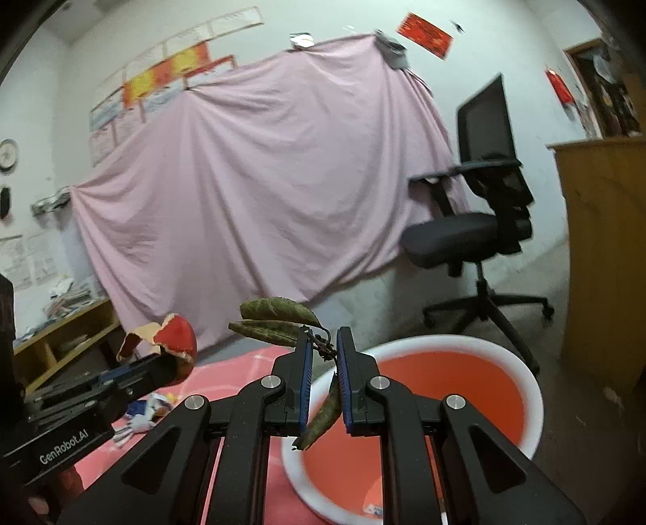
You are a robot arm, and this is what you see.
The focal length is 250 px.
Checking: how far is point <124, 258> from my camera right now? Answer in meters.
Roughly 0.936 m.
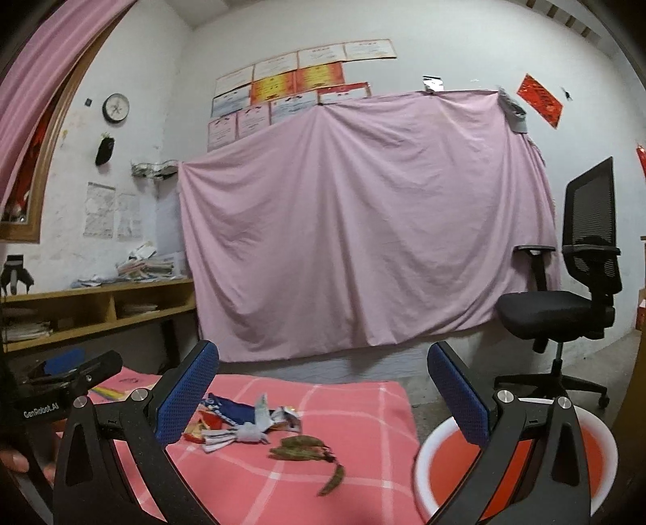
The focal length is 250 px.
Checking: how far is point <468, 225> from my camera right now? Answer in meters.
Roughly 0.916 m.
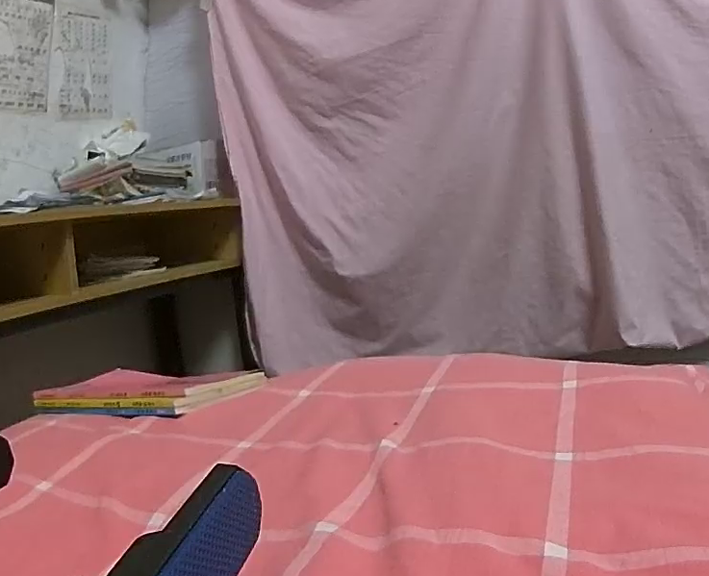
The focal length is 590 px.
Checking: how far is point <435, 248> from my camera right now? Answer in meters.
Roughly 1.222 m.
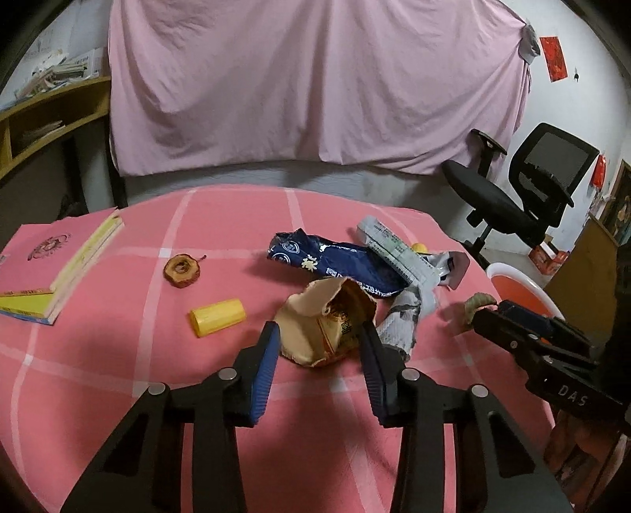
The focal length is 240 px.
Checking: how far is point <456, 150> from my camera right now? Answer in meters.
Roughly 0.922 m.
